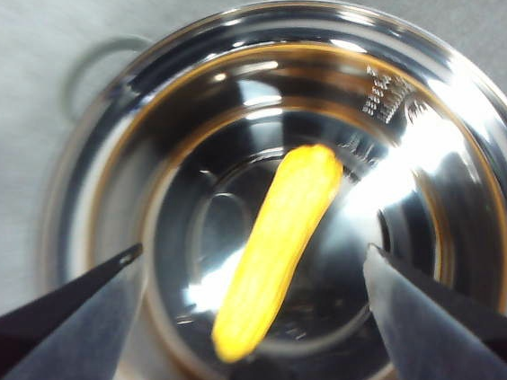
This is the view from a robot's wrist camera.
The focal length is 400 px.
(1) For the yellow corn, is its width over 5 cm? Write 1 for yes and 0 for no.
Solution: 0
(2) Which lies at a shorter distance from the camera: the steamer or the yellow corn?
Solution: The steamer.
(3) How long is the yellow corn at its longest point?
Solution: 13.7 cm.
